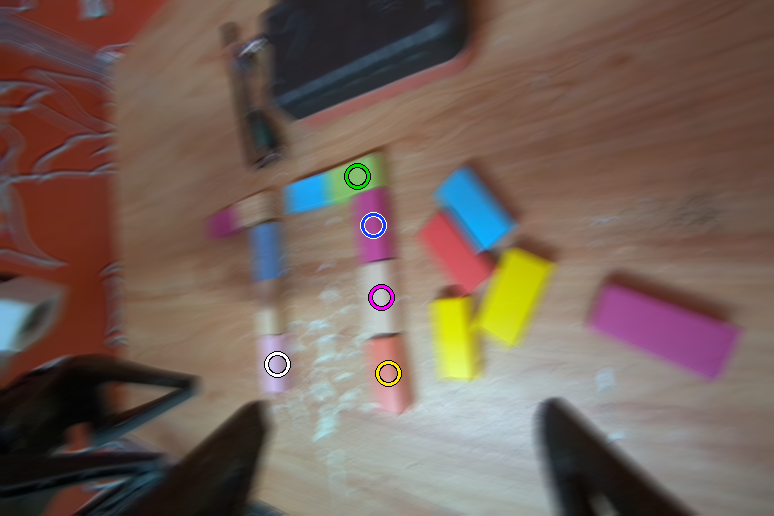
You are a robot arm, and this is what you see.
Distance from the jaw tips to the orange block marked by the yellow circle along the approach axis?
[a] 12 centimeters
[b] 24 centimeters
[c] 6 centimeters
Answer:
a
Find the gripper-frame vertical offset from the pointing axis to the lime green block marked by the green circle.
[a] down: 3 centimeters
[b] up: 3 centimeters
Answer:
b
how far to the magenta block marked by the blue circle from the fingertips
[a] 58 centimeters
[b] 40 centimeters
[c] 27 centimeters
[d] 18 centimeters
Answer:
d
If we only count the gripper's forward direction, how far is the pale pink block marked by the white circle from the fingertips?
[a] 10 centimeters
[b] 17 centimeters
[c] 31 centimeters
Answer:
b
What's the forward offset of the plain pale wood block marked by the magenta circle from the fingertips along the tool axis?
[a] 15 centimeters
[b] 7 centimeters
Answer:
a
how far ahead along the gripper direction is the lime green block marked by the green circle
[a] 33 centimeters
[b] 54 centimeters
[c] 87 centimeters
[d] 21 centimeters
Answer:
d
